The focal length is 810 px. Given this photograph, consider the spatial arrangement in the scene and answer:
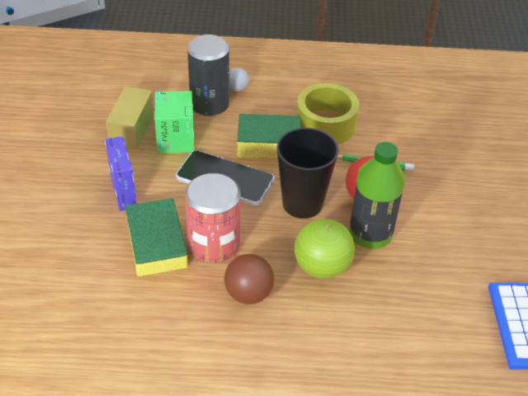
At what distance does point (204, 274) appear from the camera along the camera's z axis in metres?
1.12

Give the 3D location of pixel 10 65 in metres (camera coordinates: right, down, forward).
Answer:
(-0.446, -0.233, 1.424)

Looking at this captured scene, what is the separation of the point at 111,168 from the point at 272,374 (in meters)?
0.38

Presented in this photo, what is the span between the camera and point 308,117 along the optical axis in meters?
1.28

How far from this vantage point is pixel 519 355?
102.0 centimetres

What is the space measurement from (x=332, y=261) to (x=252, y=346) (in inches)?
5.98

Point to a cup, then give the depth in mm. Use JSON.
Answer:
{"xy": [302, 181], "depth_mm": 1125}

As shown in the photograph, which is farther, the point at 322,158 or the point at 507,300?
the point at 322,158

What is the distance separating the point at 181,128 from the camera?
4.089 ft

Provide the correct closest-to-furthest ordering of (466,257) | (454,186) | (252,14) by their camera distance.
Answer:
1. (466,257)
2. (454,186)
3. (252,14)

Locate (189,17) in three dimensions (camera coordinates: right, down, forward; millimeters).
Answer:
(-279, -674, 3033)

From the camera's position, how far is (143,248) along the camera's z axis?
1.10m

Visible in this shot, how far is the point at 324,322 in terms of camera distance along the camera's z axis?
106.7 cm

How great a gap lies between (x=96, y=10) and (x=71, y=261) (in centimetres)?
211.1

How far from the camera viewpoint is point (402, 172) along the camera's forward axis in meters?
1.09

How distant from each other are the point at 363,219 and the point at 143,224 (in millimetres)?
306

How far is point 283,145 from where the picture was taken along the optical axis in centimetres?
115.5
